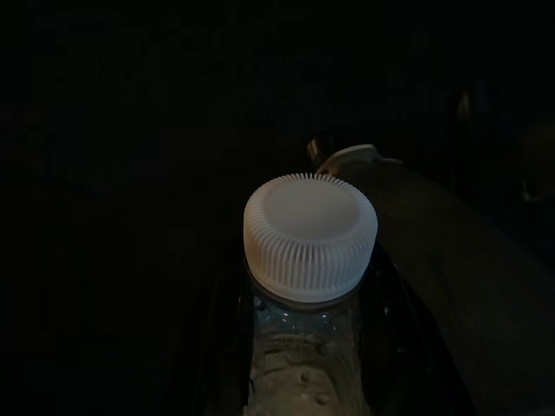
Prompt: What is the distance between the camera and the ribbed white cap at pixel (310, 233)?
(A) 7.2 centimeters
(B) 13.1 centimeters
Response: A

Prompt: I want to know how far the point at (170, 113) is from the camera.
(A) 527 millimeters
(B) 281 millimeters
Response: A

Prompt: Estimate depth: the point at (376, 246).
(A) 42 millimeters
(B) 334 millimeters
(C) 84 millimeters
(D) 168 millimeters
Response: C

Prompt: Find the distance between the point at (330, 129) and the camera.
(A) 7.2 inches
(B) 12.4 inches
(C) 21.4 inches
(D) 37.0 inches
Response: C

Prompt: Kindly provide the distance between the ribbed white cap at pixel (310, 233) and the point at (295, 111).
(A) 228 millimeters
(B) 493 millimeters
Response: B

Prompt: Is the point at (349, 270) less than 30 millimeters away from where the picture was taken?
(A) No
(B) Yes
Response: A

